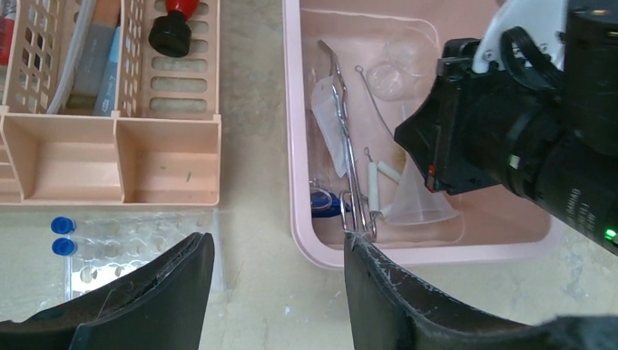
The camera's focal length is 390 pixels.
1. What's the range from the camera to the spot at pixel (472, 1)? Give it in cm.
39.3 cm
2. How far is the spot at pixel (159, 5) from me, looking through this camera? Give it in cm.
42.6 cm
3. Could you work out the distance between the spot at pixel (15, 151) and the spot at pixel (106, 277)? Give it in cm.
13.3 cm
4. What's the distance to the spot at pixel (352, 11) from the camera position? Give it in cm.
43.1 cm
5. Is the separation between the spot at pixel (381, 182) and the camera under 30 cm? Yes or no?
no
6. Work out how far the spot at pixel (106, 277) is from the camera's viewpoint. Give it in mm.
354 mm
